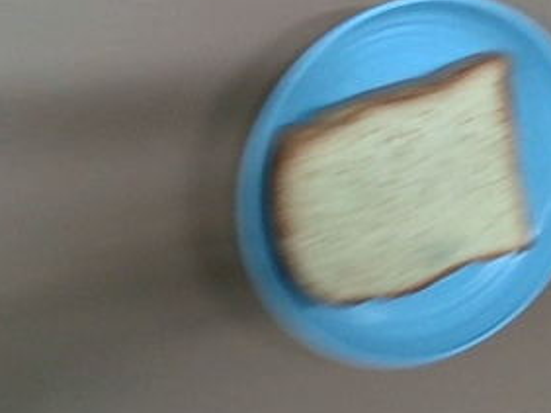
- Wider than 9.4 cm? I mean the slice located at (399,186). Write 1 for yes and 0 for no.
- 1
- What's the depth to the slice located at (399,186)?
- 38.8 cm.
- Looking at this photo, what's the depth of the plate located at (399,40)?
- 38.6 cm.
